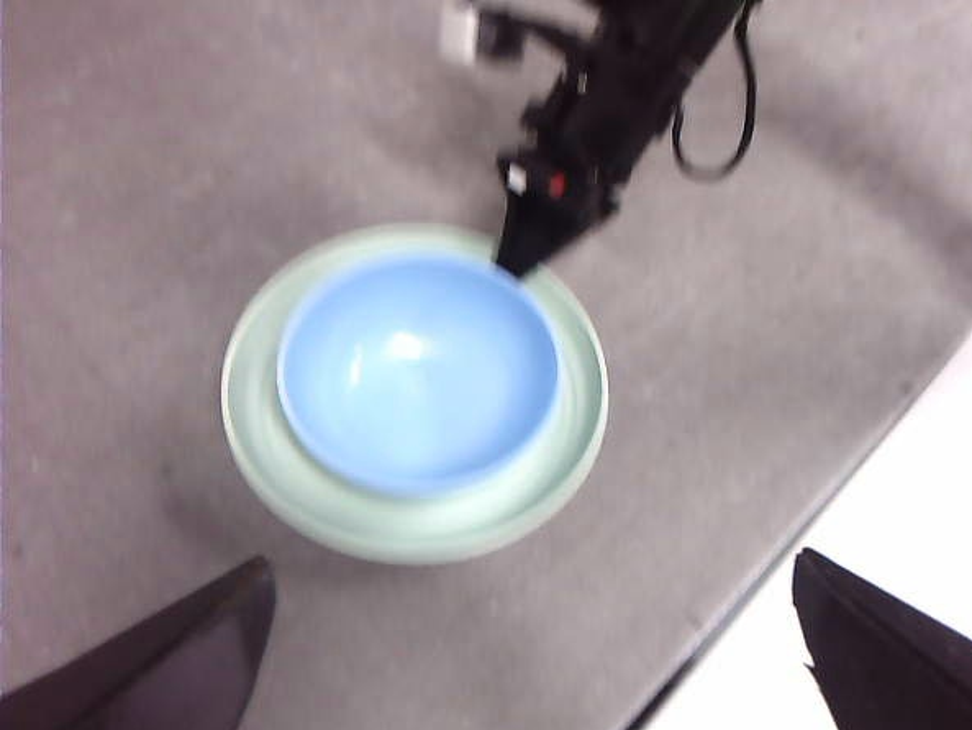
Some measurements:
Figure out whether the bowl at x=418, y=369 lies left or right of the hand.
left
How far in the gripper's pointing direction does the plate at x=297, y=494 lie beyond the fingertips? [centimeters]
22.5 centimetres
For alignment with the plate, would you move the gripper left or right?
left
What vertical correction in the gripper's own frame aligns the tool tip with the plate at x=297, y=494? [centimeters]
down by 10.6 centimetres
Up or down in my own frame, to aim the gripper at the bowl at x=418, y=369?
down
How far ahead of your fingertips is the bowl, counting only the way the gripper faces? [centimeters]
29.9 centimetres
